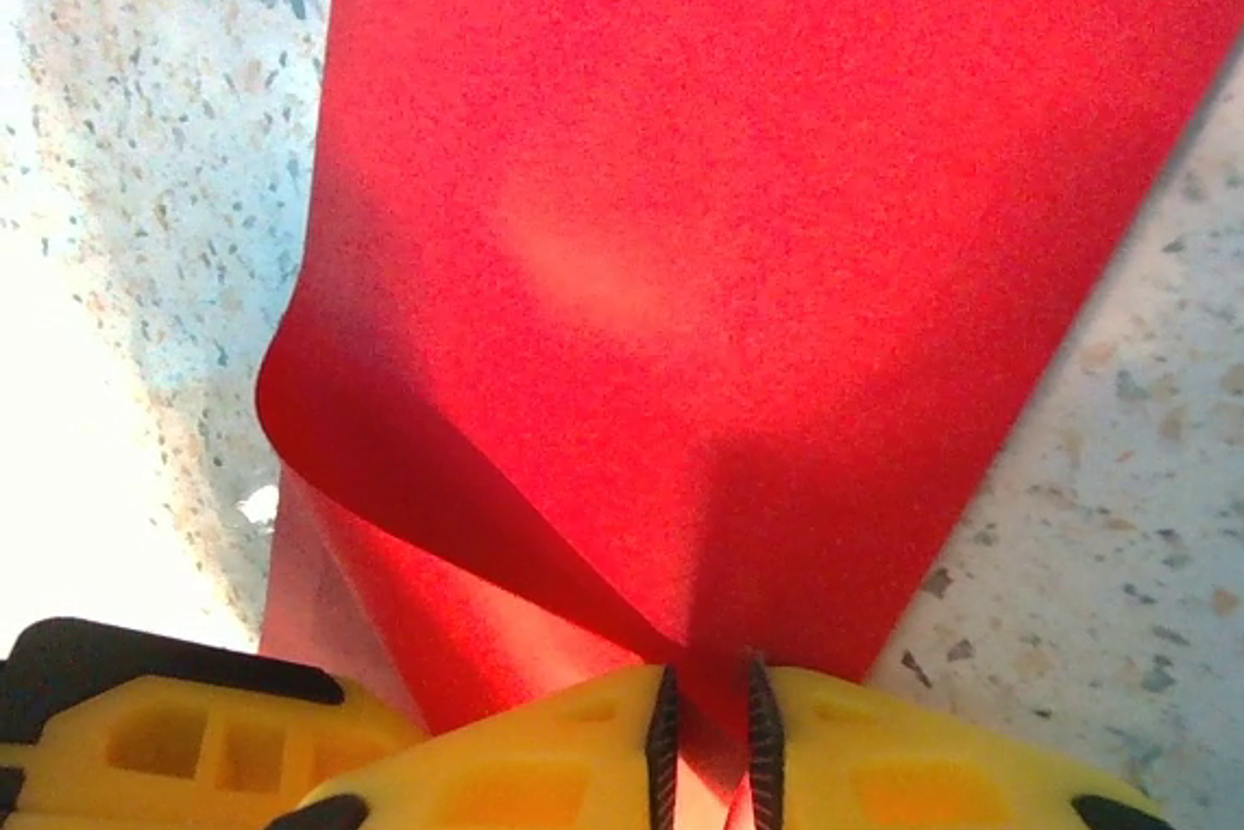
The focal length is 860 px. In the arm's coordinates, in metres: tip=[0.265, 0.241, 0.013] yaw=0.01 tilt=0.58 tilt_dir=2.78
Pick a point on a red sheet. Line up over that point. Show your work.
Red sheet: pixel (733, 173)
Spot straight below the gripper: (729, 689)
Gap right in the picture ≈ 0.002 m
Gap up in the picture ≈ 0.056 m
Picture right, in the arm's axes = (cos(yaw), sin(yaw)) = (cos(0.01), sin(0.01)) = (1.000, 0.010)
Picture up, in the arm's axes = (-sin(yaw), cos(yaw)) = (-0.010, 1.000)
Move = gap right · picture right + gap up · picture up = 0.002 · (1.000, 0.010) + 0.056 · (-0.010, 1.000) = (0.001, 0.056) m
New position = tip + move = (0.265, 0.241) + (0.001, 0.056) = (0.266, 0.297) m
Distance to move = √(0.001² + 0.056²) = 0.056 m
Already lined up (within 0.02 m)? 0.056 ≥ 0.02, so no
